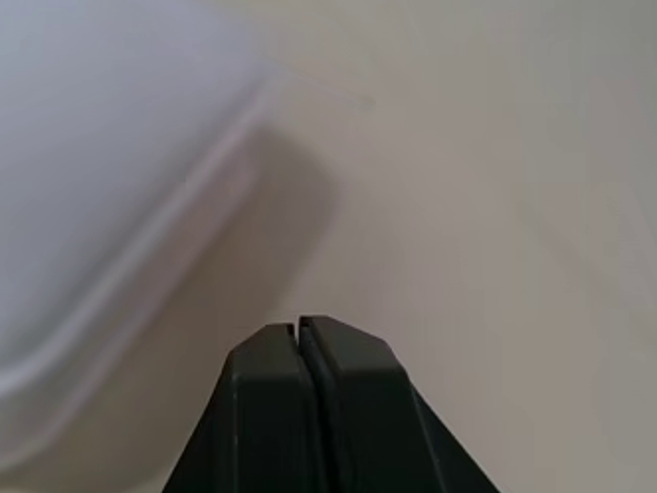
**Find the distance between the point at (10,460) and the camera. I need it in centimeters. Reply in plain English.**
It's about 10.4 cm away.

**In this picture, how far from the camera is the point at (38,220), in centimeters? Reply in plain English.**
Somewhere near 9.4 cm.

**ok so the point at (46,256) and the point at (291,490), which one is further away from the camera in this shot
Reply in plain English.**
The point at (46,256) is further.

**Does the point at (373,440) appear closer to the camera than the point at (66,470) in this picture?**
Yes.

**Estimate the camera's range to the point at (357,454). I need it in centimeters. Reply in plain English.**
It's 6.5 cm away.

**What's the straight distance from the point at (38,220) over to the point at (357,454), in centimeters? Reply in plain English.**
Somewhere around 5.2 cm.

